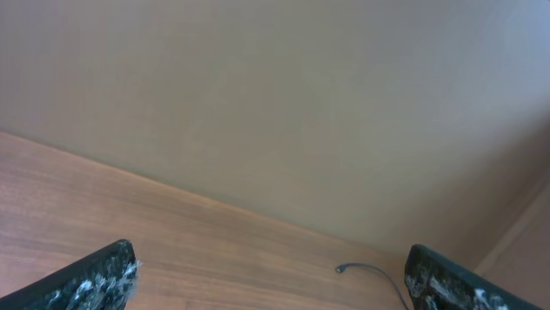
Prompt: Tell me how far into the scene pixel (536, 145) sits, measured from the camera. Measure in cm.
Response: 79.9 cm

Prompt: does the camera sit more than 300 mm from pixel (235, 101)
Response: yes

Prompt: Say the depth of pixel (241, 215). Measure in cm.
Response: 63.5 cm

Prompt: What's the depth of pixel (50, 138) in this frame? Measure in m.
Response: 0.531 m

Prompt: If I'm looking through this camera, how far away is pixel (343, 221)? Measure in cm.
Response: 76.1 cm

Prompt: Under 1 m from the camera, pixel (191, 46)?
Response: yes

